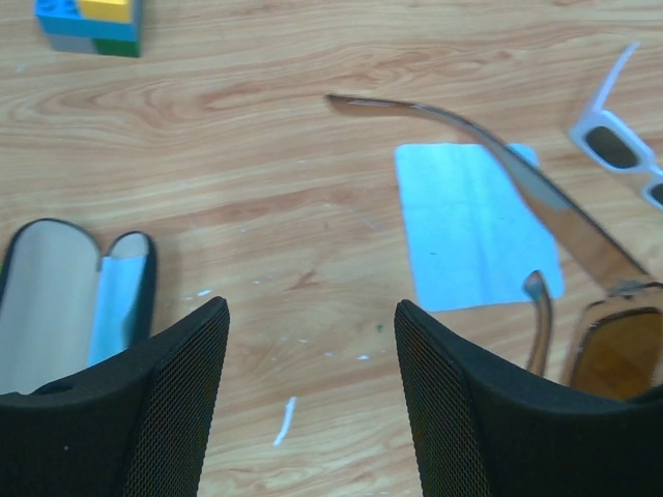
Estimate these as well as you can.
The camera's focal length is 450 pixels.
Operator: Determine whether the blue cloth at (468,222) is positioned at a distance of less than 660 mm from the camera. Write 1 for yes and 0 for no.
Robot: 1
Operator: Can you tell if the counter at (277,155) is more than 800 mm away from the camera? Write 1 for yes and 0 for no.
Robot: 0
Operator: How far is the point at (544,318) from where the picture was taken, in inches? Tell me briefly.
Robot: The camera is separated from the point at (544,318) by 14.7 in.
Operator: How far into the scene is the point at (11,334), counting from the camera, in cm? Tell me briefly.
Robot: From where the picture was taken, the point at (11,334) is about 24.8 cm away.
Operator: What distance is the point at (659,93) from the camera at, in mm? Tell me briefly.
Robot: The range from the camera to the point at (659,93) is 465 mm.
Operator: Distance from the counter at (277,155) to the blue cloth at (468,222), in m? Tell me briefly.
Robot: The distance from the blue cloth at (468,222) to the counter at (277,155) is 0.167 m.
